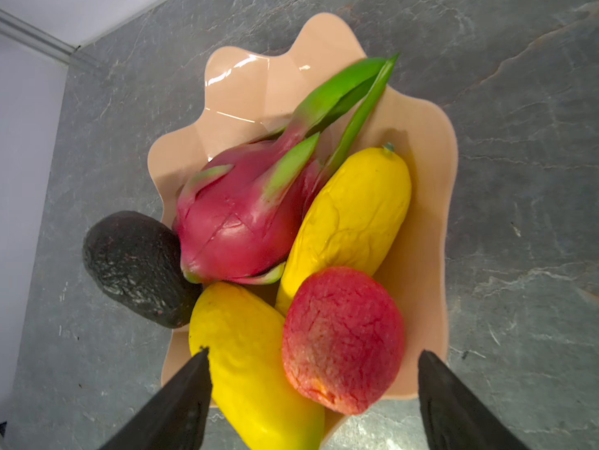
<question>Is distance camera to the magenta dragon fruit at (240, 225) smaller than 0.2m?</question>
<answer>Yes</answer>
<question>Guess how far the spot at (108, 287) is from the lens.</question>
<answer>~0.188m</answer>
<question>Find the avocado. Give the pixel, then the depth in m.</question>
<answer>(134, 263), 0.190m</answer>
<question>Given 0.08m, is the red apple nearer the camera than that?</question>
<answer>No</answer>
